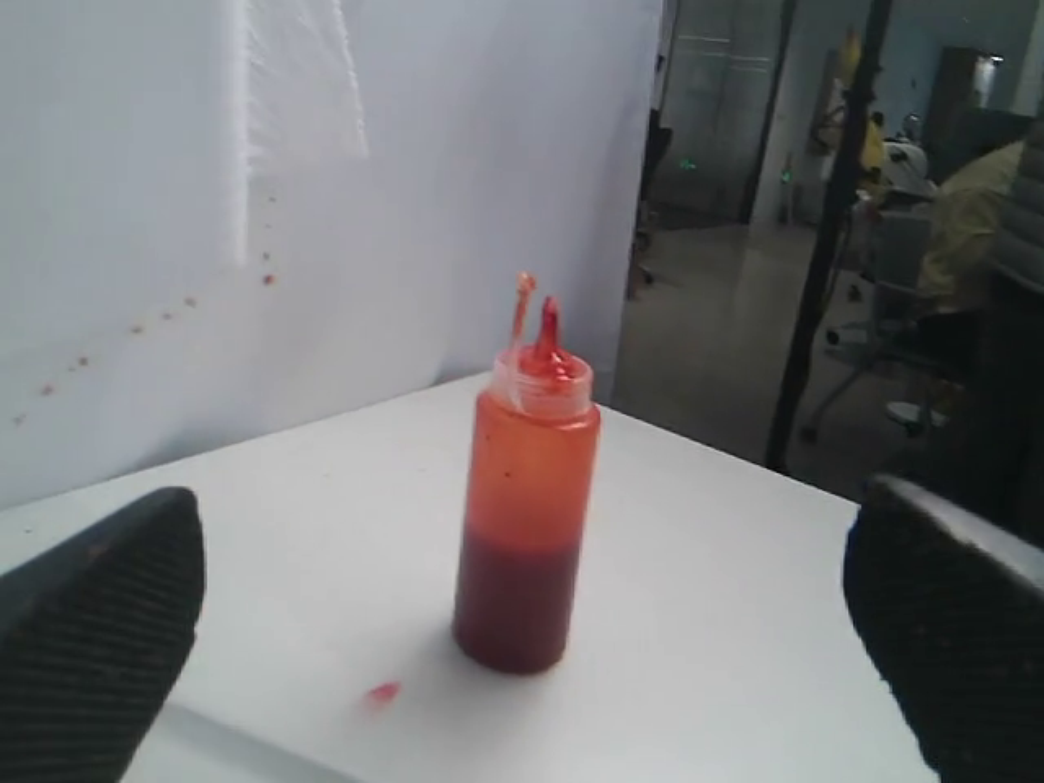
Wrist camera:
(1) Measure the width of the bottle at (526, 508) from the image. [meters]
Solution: 0.065 meters.
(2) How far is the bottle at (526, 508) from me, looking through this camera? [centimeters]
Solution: 40.9 centimeters.
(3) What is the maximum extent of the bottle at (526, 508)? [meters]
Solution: 0.205 meters.
